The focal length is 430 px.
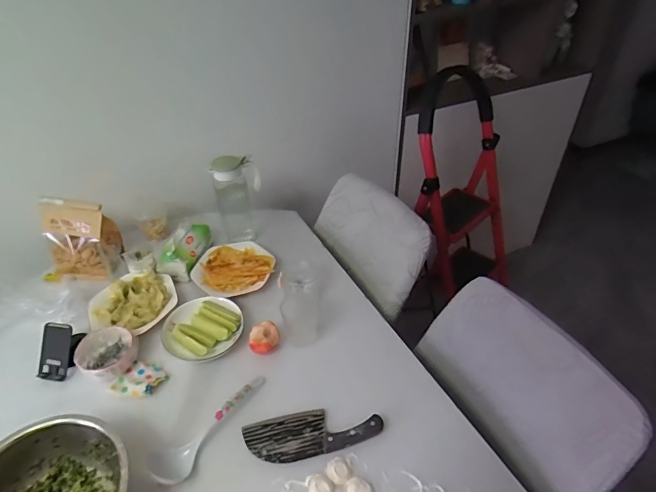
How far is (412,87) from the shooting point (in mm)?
1918

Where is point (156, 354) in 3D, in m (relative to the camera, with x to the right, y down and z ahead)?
(-0.380, 0.239, 0.914)

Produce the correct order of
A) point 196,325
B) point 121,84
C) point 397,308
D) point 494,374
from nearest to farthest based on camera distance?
point 494,374, point 196,325, point 397,308, point 121,84

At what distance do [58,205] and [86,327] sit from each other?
0.324 meters

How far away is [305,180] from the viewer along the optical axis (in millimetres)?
1660

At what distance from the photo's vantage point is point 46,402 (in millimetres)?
850

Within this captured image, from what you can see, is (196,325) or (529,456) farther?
(196,325)

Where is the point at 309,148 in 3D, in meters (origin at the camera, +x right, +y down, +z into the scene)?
(-0.076, -0.375, 1.637)

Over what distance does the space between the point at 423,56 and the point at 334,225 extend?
3.155ft

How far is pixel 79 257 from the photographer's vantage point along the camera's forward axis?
109.7 cm

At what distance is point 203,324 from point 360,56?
1077mm

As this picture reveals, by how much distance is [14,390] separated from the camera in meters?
0.863

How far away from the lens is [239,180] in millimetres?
1138

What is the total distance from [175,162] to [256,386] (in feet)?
3.736

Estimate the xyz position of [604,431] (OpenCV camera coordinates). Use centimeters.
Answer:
(41.3, 27.9, 67.5)

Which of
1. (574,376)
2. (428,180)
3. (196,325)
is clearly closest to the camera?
(574,376)

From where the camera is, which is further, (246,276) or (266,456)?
(246,276)

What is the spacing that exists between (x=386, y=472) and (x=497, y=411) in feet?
0.859

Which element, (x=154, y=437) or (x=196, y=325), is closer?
(x=154, y=437)

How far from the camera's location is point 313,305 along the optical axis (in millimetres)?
974

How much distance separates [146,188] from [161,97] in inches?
14.73

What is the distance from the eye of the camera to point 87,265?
3.683 ft

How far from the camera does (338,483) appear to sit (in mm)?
709
